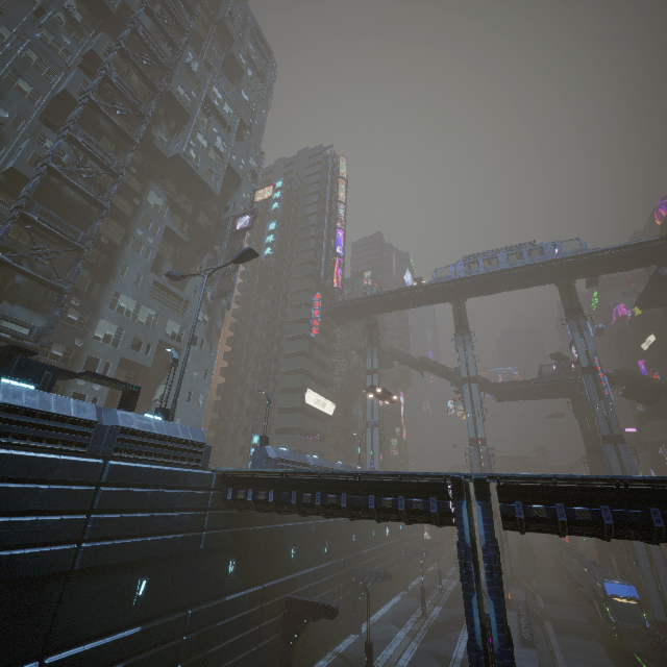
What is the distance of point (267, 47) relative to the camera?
63.1m

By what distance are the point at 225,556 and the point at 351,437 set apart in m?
51.0

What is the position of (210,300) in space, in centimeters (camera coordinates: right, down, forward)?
(-1467, -390, 3962)

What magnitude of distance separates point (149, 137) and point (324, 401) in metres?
41.8

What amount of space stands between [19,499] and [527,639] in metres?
39.2

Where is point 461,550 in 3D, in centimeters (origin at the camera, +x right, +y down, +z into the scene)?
(488, 831, 1276)

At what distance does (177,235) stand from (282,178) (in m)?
42.2

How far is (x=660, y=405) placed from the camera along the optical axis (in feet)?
184

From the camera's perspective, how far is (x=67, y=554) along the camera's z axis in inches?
457

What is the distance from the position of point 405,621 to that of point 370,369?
111ft

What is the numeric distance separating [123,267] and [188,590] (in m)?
26.4

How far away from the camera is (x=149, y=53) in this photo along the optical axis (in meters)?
33.9

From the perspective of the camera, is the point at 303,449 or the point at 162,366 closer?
the point at 162,366

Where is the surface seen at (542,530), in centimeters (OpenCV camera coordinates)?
(788, 745, 1258)

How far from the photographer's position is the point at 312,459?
29.5 meters

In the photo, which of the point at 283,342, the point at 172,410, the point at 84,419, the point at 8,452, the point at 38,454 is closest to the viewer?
the point at 8,452

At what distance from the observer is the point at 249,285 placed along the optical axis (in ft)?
215

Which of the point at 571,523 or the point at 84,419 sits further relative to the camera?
the point at 84,419

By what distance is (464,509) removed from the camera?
13.3 m

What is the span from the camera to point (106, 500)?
13.0 meters

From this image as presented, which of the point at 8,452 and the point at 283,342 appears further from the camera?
the point at 283,342

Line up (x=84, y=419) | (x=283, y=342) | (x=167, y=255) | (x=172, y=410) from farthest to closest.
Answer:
(x=283, y=342)
(x=167, y=255)
(x=172, y=410)
(x=84, y=419)

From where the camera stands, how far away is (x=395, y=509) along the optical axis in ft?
47.9
